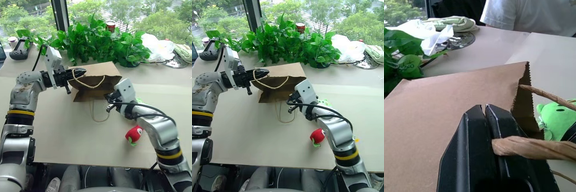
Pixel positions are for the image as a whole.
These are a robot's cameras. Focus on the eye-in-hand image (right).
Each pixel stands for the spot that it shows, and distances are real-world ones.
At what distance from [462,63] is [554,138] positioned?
310 mm

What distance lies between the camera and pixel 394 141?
0.154 metres

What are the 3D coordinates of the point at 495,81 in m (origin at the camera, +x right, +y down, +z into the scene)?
(0.011, -0.010, 0.166)

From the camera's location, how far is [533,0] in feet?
2.744

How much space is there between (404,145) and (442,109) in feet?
0.122

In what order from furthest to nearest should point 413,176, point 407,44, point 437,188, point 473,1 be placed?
point 473,1 > point 407,44 > point 413,176 > point 437,188

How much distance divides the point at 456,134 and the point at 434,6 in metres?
1.010

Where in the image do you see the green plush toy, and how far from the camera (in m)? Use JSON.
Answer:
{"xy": [561, 119], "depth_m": 0.303}

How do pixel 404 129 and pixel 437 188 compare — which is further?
pixel 404 129

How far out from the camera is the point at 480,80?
0.577 feet

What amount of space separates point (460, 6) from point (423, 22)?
11.41 inches

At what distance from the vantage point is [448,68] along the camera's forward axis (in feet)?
1.683

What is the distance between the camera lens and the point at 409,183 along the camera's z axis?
4.83 inches

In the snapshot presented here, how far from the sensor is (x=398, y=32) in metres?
0.436

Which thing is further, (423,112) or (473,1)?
(473,1)

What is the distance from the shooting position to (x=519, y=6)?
83.9 centimetres

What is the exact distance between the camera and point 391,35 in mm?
429

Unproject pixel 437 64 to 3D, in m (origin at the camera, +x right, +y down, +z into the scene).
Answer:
(-0.099, -0.072, 0.526)
